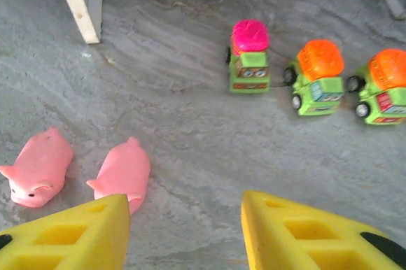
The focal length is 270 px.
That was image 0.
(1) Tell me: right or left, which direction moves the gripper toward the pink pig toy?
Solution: left
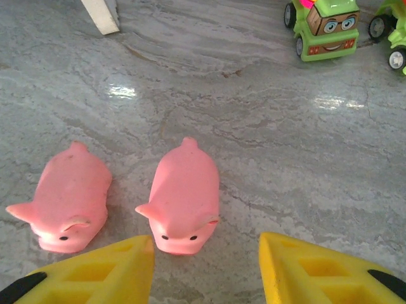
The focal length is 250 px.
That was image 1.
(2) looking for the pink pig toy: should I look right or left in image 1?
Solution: left
